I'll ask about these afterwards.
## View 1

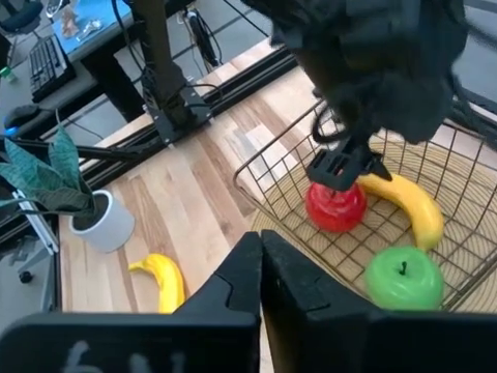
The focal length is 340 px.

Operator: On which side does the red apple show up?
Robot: Right.
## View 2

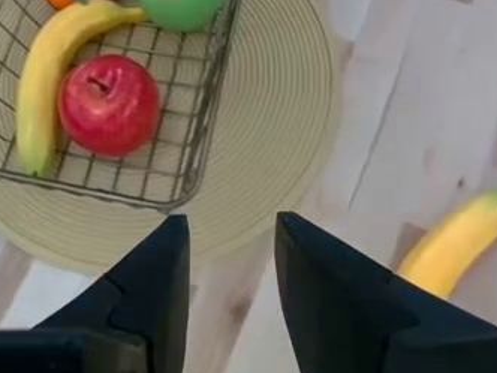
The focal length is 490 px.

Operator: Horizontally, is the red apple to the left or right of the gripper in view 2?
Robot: Left.
